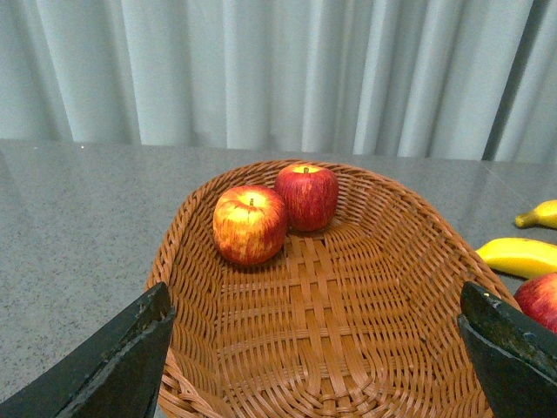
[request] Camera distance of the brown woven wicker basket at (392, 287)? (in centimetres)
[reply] Approx. 30.6 cm.
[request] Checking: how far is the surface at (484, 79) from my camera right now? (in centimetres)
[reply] Approx. 58.1 cm.
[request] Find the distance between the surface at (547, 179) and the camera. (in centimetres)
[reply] Approx. 57.5 cm.
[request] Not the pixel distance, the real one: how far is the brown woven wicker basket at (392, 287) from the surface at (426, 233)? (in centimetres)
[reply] Approx. 5.8 cm.
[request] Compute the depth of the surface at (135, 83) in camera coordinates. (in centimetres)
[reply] Approx. 60.3 cm.
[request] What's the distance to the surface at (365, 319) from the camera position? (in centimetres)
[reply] Approx. 27.4 cm.
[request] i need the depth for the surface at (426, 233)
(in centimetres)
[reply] Approx. 31.4 cm.
